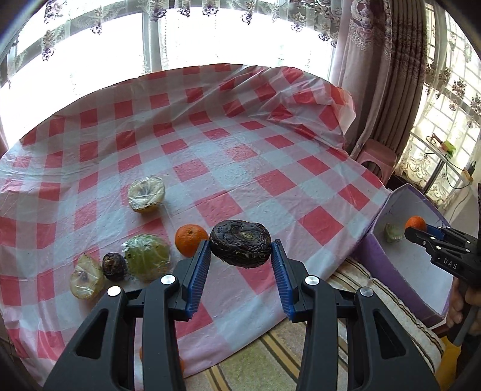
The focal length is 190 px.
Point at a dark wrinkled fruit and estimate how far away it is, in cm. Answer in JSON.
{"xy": [241, 243], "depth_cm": 10.8}
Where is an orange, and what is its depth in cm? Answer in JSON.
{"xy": [189, 235], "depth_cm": 20.3}
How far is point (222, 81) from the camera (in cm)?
52.4
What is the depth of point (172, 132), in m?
0.46
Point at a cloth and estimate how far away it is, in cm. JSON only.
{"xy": [236, 140], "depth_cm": 42.4}
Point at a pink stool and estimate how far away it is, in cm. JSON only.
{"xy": [375, 152], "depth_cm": 97.7}
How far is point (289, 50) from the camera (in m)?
0.66
